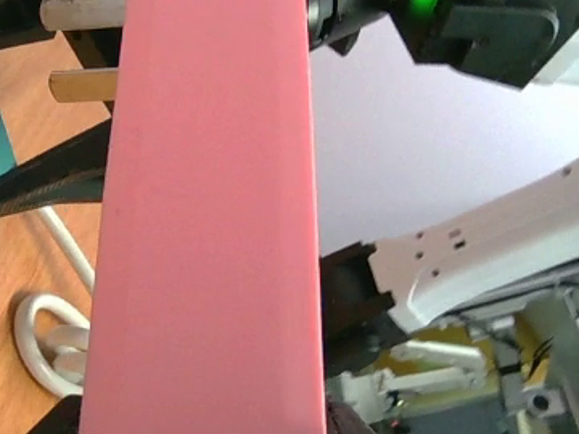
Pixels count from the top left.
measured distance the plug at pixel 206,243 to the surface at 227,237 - 0.3 centimetres
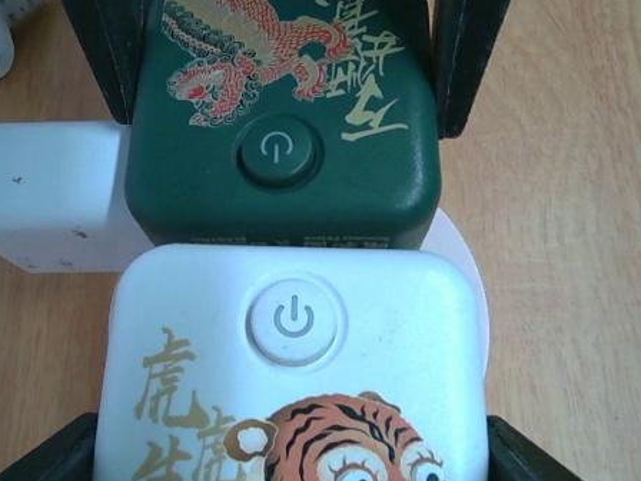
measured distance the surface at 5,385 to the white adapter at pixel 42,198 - 8.7 centimetres
